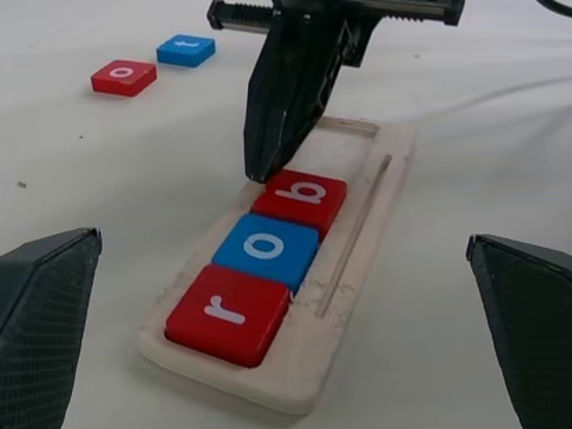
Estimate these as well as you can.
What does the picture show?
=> A black robotic tool reaches down to a pale wooden tray of red and blue letter tiles on a white surface, with two more tiles lying behind it.
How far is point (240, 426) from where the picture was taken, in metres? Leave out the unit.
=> 0.165
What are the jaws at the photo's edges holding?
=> Nothing, they're open and empty
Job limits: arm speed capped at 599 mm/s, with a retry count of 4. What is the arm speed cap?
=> 599 mm/s
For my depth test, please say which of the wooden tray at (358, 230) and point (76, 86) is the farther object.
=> point (76, 86)
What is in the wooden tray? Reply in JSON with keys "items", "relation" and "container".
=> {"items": ["red letter tile", "blue letter tile", "red letter tile"], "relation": "in", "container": "wooden tray"}
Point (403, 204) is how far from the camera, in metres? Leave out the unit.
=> 0.256
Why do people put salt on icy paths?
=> Salt lowers the freezing point of water, so it helps the ice melt.
